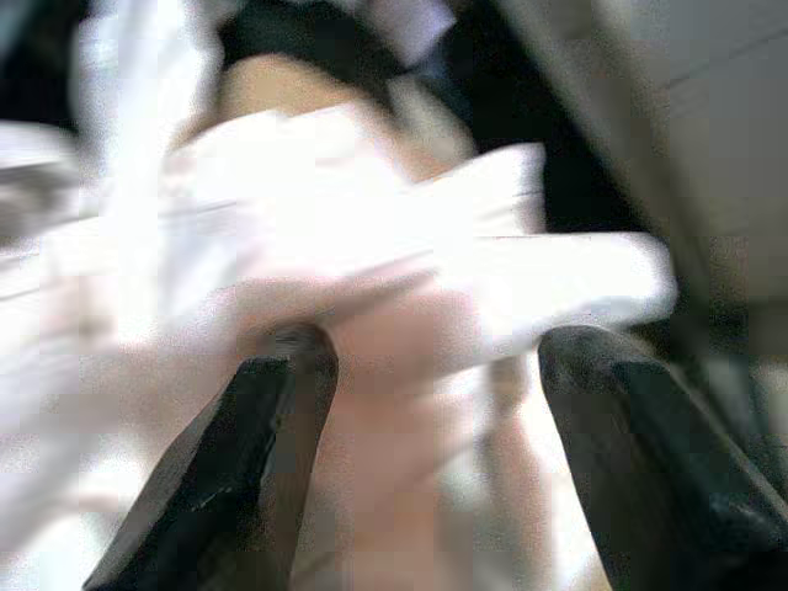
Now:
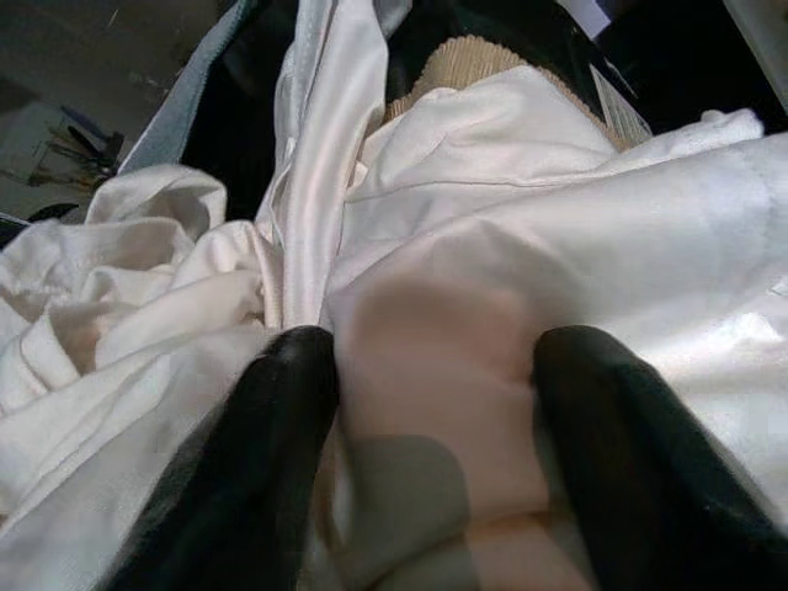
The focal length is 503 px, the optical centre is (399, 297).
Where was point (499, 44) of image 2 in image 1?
[306, 69]
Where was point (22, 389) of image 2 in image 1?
out of view
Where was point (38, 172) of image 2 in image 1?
out of view
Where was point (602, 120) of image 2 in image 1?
[415, 136]
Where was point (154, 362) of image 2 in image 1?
out of view
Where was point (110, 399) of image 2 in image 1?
out of view
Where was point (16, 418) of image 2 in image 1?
out of view
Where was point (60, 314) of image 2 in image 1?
out of view
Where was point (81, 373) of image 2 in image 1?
out of view
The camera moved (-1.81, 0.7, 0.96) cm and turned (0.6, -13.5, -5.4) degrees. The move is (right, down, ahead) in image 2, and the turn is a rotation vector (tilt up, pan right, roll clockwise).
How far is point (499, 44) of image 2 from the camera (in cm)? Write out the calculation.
Match in image 1: (306, 69)
Lens distortion: small
With the camera's turn undone = (306, 69) rotated by (-0.6, 13.5, 5.4) degrees = (447, 76)
Shift in x = 447 − 499 = -52 px
Pixels from centre = 447 − 399 = 48 px
Depth = (focal length × move right − pixels from centre × move ahead) / shift = (503 × (-1.81) − 48 × 0.96) / (-52) = (-910.43 − 46.08) / (-52) = -956.51 / (-52) = 18.4 cm
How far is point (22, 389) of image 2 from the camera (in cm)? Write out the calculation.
Match in image 1: out of view, so can't triangulate
Estimated depth ≈ 13.1 cm
